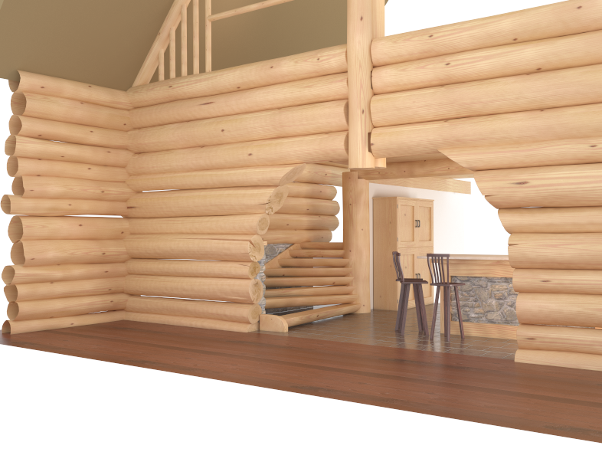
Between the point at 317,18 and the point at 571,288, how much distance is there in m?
9.42

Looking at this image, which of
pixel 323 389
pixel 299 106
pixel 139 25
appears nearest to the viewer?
pixel 323 389

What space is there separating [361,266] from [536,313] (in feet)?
18.8

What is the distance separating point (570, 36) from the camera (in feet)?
27.7

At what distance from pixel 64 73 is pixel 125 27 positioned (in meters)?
1.37

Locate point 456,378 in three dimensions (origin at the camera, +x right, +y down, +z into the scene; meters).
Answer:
(1.74, 1.71, 7.59)

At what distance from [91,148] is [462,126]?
22.3 feet

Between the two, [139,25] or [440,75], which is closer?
[440,75]

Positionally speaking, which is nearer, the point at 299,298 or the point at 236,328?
the point at 236,328

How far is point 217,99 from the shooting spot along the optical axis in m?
11.8

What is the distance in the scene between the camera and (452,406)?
6.38 metres

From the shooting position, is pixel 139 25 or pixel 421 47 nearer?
pixel 421 47

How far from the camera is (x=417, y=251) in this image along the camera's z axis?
1508cm

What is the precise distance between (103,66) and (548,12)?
7.72 m

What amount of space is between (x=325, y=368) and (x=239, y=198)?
4.14 metres

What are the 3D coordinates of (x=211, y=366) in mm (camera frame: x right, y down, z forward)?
(-1112, 1737, 8351)

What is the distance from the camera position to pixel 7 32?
423 inches

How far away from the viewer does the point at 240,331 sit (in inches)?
445

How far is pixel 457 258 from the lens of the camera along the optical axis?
423 inches

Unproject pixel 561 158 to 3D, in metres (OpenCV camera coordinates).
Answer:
(3.21, -0.83, 8.44)

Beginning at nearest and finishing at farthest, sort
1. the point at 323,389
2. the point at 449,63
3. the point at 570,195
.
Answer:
the point at 323,389, the point at 570,195, the point at 449,63

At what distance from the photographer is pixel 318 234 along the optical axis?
15.1m

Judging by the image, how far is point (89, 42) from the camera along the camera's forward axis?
11864 millimetres
